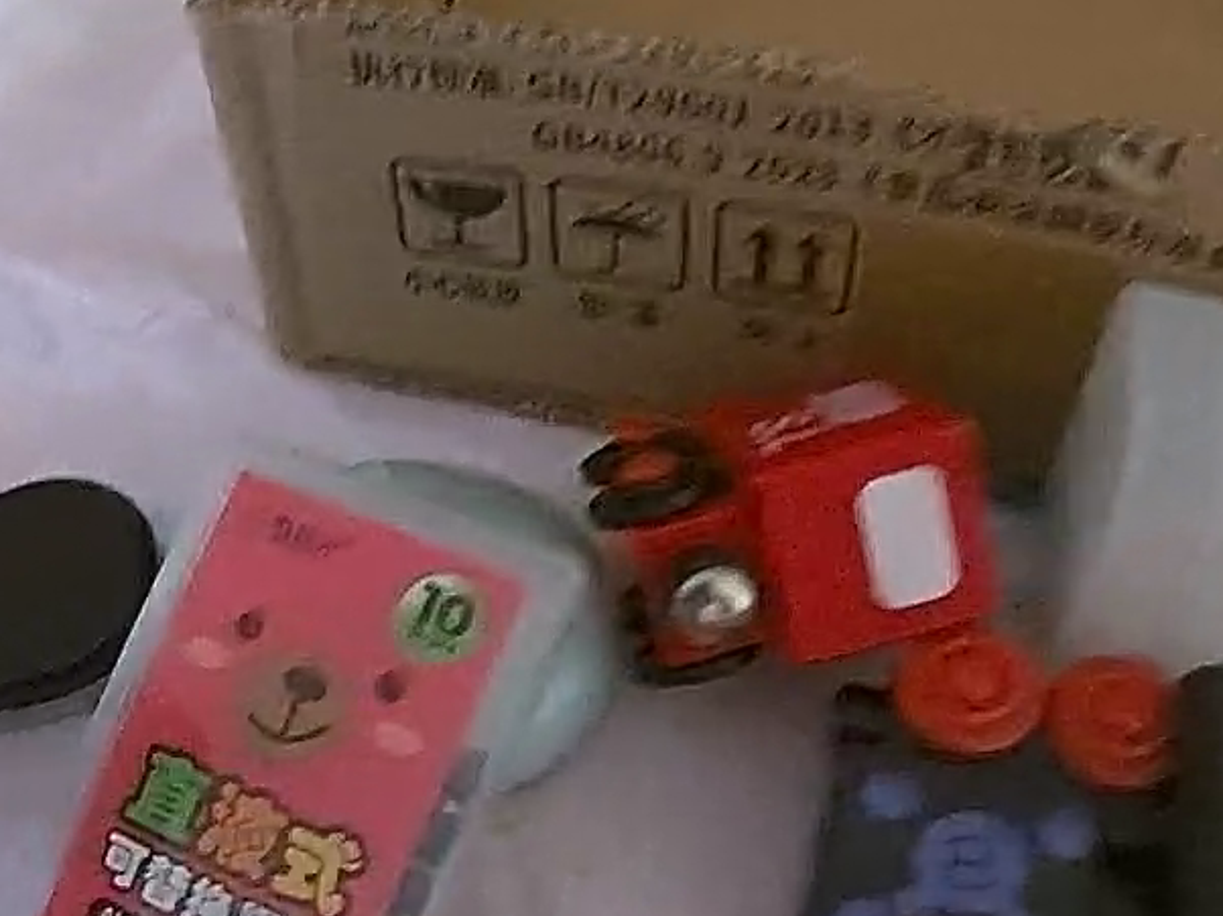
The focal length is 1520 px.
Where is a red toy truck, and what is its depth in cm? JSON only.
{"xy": [821, 531], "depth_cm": 19.0}
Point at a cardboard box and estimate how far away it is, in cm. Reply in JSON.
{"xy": [618, 82], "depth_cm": 18.8}
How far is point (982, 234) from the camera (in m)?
0.198
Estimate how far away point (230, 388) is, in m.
0.252
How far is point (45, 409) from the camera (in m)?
0.250
